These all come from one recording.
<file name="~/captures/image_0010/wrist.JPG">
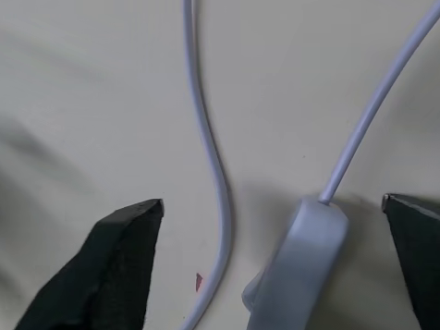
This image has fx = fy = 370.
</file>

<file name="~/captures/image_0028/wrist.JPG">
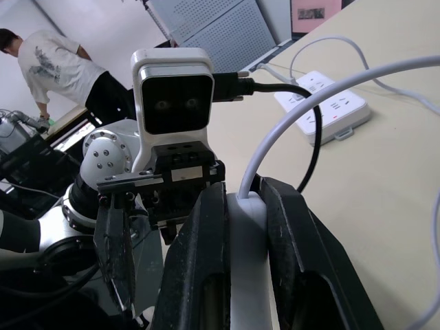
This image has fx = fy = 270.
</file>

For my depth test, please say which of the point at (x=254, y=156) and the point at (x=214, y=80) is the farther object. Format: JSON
{"value": "point at (x=214, y=80)"}
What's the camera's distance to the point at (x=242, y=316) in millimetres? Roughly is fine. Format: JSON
{"value_mm": 89}
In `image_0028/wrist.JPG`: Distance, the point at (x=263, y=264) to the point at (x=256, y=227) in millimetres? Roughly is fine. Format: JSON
{"value_mm": 13}
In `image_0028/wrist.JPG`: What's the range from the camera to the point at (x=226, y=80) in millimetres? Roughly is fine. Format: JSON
{"value_mm": 164}
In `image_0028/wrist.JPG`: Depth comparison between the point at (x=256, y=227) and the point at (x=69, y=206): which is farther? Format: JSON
{"value": "point at (x=69, y=206)"}
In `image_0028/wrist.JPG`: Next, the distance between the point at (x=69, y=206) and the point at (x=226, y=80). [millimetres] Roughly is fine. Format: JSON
{"value_mm": 222}
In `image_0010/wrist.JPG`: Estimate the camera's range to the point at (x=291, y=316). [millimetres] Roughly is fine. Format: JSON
{"value_mm": 94}
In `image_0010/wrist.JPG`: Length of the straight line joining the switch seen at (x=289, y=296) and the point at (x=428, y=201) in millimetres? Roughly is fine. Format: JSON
{"value_mm": 48}
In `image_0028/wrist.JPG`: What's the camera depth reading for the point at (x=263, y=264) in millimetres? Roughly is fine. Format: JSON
{"value_mm": 86}
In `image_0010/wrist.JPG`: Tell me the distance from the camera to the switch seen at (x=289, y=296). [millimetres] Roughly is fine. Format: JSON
{"value_mm": 95}
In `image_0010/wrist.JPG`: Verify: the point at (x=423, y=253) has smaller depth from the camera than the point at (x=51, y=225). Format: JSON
{"value": true}
